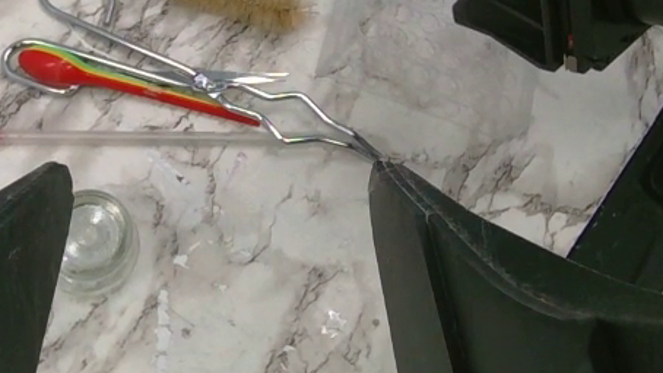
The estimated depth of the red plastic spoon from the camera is 14.1 inches.
